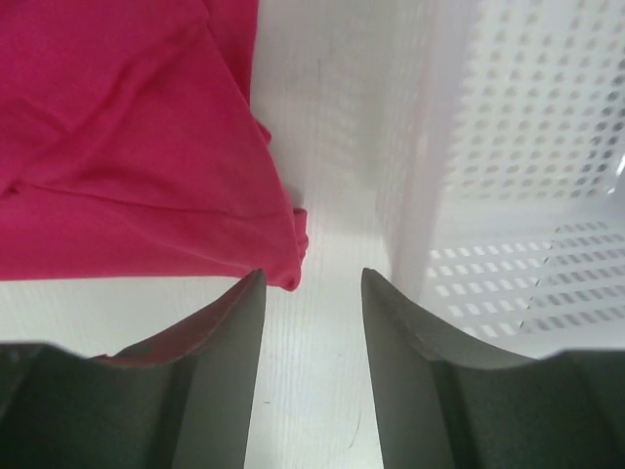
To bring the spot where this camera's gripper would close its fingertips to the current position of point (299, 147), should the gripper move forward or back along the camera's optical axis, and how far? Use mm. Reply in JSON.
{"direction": "forward", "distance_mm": 81}

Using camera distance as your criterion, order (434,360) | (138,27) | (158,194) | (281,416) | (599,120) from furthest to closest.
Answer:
(281,416), (599,120), (158,194), (138,27), (434,360)

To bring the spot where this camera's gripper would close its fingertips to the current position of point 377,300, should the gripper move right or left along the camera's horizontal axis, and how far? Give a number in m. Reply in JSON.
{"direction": "right", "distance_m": 0.021}

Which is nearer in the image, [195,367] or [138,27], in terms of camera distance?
[195,367]

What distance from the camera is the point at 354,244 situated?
265mm

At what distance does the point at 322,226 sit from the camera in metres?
0.255

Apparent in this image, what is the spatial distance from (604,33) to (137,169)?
288 mm

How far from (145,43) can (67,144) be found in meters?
0.068

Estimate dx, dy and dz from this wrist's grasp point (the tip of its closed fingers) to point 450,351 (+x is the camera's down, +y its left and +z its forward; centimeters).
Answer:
(0.4, -2.8, -7.5)

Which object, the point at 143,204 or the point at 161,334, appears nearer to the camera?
the point at 161,334

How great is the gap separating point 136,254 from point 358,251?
0.480 ft

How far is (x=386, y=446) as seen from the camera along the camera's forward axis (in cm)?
10.4

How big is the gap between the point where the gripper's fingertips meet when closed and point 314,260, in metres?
0.116

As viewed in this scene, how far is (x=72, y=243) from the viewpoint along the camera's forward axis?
0.756 ft

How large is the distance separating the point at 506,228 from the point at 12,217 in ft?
1.043

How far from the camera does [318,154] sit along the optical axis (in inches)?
9.24

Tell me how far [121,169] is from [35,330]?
13.4 centimetres

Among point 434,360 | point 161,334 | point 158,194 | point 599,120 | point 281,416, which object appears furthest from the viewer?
point 281,416

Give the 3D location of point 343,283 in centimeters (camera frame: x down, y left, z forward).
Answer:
(3.2, -2.2, 27.8)

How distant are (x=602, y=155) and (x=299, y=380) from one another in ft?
0.920

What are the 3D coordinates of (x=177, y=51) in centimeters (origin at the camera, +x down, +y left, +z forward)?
(-9.6, 6.9, 19.2)

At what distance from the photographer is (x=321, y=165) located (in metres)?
0.238

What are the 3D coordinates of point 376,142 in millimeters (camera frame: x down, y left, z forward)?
(-60, -39, 236)

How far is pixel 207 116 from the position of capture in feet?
0.682

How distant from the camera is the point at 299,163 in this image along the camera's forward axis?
23.5cm

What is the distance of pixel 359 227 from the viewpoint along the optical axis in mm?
260

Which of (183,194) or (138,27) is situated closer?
(138,27)
